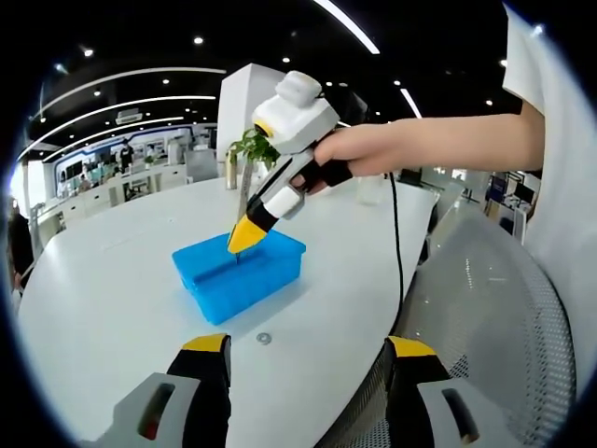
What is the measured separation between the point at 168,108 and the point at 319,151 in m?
5.467

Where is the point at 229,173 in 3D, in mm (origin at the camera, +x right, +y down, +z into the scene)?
(-355, -308, 787)

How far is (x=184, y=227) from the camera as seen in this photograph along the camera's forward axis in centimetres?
44.0

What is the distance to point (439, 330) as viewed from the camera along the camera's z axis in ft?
0.617

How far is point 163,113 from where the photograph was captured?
122.29 inches

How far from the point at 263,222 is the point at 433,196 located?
1.389 m

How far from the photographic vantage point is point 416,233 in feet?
1.667

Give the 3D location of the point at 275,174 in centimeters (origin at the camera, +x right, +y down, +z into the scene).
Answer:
(-3.9, -7.8, 21.2)

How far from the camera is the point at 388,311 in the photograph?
248 millimetres

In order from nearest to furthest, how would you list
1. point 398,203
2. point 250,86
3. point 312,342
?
1. point 312,342
2. point 398,203
3. point 250,86

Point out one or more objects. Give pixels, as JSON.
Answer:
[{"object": "blue container", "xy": [241, 271]}]

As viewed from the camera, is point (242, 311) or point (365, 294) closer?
point (242, 311)

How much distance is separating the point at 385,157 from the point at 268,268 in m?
0.185

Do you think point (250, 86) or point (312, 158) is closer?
point (312, 158)

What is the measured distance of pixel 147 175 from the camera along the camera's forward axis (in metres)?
1.854

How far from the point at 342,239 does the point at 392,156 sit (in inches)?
11.06

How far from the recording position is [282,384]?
0.151m

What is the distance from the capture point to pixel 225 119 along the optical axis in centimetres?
255.3
